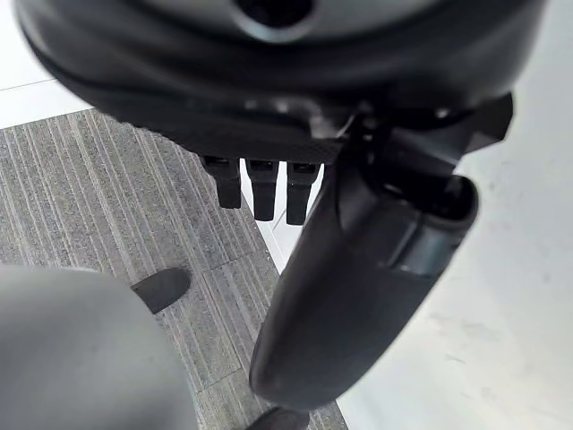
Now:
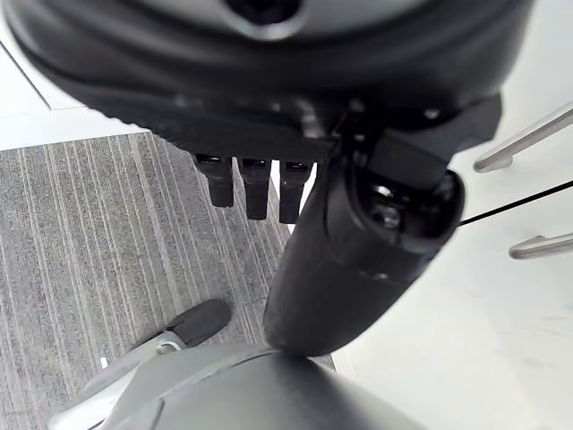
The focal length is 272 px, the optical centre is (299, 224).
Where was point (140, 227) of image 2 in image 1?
[87, 205]
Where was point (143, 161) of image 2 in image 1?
[84, 139]
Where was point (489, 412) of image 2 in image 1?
hidden
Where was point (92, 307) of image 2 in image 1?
hidden
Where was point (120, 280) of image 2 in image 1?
[72, 258]
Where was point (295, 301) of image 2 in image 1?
on the gripper
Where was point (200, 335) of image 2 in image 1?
[158, 303]
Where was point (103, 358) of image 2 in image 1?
hidden
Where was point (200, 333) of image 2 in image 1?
[158, 301]
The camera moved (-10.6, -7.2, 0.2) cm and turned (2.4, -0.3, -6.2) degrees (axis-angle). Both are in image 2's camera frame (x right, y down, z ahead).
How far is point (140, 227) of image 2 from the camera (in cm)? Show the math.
Same point in image 1: (87, 205)
Lens distortion: small
With the camera's turn undone = (87, 205) rotated by (-2.4, 0.3, 6.2) degrees = (93, 194)
Parallax in x = 93 - 140 = -47 px
Pixels from centre = 93 - 299 = -206 px
Depth = (focal length * move right - pixels from centre * move ahead) / parallax = (272 * (-10.6) - (-206) * 0.2) / (-47) = (-2883.2 - (-41.2)) / (-47) = -2842 / (-47) = 60.5 cm
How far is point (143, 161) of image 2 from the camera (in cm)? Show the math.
Same point in image 1: (84, 139)
Lens distortion: small
With the camera's turn undone = (84, 139) rotated by (-2.4, 0.3, 6.2) degrees = (99, 130)
Parallax in x = 99 - 143 = -44 px
Pixels from centre = 99 - 299 = -200 px
Depth = (focal length * move right - pixels from centre * move ahead) / parallax = (272 * (-10.6) - (-200) * 0.2) / (-44) = (-2883.2 - (-40)) / (-44) = -2843.2 / (-44) = 64.6 cm
